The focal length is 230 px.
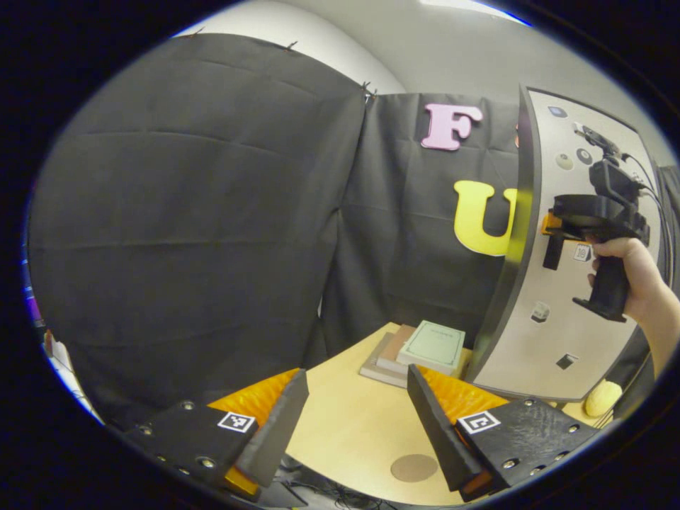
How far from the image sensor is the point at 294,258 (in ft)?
2.973

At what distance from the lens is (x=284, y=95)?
65.1 centimetres

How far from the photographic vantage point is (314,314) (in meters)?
1.068

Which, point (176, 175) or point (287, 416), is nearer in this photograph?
point (287, 416)

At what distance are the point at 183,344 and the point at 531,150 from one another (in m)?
1.150

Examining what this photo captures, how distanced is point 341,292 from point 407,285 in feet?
1.077

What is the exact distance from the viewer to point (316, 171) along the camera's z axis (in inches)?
35.49

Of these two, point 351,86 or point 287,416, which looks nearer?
point 287,416

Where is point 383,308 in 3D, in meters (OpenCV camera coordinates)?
(0.202, 0.286, 1.019)

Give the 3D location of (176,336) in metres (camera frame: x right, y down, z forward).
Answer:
(-0.556, 0.301, 0.565)

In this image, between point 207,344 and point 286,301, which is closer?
point 207,344

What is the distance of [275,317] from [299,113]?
0.959 m

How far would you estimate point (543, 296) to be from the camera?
292 millimetres

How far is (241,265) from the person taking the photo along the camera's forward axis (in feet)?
2.406

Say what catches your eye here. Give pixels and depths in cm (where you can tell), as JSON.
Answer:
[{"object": "wooden table", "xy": [346, 418], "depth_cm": 42.3}, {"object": "cabinet", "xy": [572, 312]}, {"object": "handle", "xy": [608, 287]}, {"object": "round brown coaster", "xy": [414, 467]}]

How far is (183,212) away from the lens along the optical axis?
54.2 centimetres

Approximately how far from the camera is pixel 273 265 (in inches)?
32.97

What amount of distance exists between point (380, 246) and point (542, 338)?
783 millimetres
